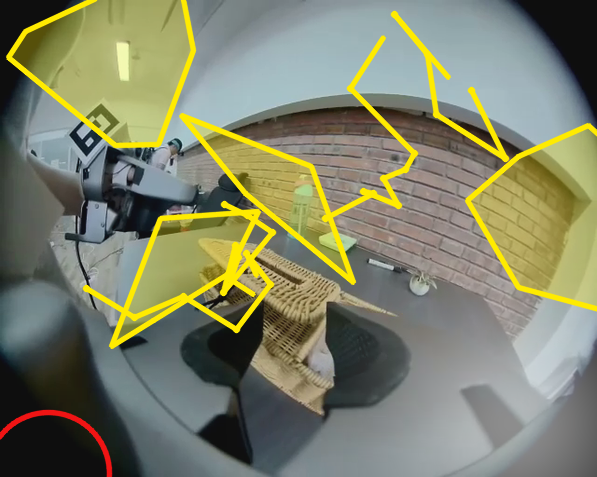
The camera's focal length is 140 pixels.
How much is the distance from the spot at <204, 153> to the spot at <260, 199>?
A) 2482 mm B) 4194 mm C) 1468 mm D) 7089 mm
C
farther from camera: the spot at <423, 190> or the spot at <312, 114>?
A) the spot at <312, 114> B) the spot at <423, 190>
A
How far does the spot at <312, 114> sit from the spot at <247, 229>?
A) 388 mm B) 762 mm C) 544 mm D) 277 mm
B
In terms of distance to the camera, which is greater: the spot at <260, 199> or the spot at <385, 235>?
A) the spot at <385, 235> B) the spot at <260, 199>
B
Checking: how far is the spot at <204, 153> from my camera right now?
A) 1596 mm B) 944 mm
A
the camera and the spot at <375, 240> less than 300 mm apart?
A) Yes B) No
B
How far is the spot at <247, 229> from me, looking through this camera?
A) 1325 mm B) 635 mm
B
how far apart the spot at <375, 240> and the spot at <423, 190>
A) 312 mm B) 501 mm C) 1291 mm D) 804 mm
A
